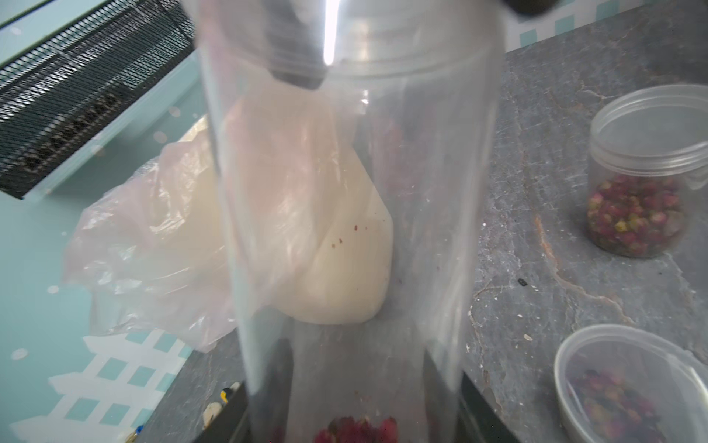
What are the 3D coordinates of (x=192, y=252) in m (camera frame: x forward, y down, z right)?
(0.138, 0.020, -0.092)

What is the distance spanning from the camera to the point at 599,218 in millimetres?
225

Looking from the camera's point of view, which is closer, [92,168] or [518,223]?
[518,223]

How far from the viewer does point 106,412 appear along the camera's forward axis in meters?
0.437

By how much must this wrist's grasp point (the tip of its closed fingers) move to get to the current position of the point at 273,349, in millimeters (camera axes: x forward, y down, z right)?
(106, 52, -68)

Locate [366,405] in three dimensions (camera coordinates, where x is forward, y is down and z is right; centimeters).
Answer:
(6.0, 4.3, 0.2)

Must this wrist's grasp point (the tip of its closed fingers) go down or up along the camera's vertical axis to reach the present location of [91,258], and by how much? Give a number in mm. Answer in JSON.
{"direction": "up", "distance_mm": 29}

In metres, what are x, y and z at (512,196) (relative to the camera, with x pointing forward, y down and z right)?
(0.322, -0.023, 0.201)

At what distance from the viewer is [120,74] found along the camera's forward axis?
424mm

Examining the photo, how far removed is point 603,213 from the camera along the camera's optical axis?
21.8 centimetres

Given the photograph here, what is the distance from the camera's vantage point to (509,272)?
270 mm

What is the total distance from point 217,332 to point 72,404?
0.496 metres

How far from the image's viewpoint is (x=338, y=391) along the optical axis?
65 mm

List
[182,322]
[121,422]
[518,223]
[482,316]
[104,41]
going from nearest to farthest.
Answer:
[182,322] → [482,316] → [518,223] → [104,41] → [121,422]

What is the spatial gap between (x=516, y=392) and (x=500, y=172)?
0.254 meters

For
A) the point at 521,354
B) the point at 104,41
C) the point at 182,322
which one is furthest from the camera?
the point at 104,41

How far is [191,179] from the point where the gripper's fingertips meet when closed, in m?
0.121

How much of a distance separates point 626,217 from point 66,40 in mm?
735

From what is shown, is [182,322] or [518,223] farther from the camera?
[518,223]

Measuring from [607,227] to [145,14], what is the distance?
72.9 centimetres

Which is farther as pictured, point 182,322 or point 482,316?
point 482,316

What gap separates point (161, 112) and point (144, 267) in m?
0.507

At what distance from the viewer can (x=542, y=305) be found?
238 mm

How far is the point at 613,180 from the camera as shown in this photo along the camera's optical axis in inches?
7.27

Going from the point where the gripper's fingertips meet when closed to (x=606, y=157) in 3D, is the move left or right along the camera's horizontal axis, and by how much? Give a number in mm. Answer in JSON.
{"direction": "right", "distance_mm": 179}

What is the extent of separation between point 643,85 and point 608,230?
24.3 cm

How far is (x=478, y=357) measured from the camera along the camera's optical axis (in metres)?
0.240
